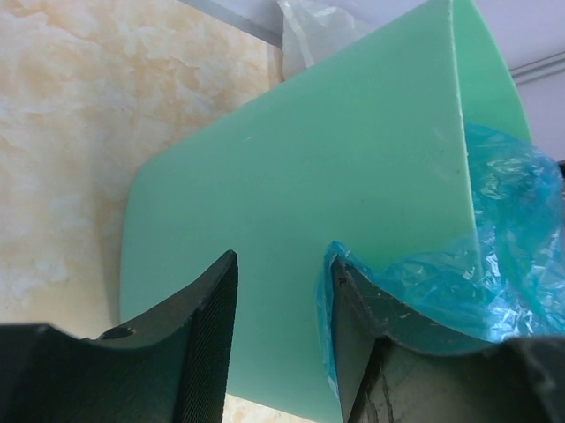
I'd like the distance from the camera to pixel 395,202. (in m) From the lens, pixel 395,202 is about 0.140 m away.
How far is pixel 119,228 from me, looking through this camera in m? The picture puts pixel 119,228 at a depth of 0.302 m.
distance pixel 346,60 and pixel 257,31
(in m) Pixel 257,31 lies at a distance from pixel 346,60 of about 0.354 m.
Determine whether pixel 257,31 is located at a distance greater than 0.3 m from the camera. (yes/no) Yes.
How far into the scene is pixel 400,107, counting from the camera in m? From the lens, pixel 400,107 is about 0.143 m away.
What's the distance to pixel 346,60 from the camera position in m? From the lens, pixel 346,60 is about 0.169 m away.
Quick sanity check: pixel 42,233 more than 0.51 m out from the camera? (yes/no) No.
